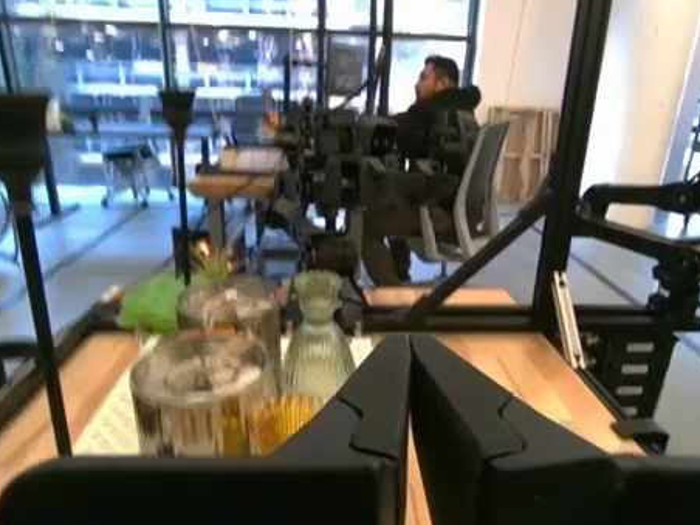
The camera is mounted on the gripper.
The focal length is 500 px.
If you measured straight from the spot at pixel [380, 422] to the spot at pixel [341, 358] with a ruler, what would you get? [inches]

14.1

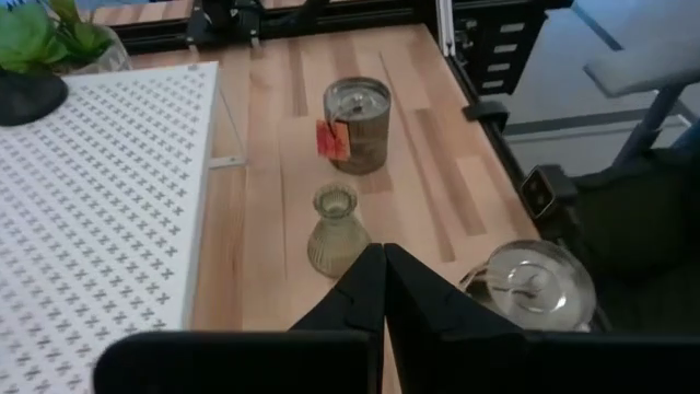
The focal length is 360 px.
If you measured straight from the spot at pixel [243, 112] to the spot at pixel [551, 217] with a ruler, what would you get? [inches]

17.6

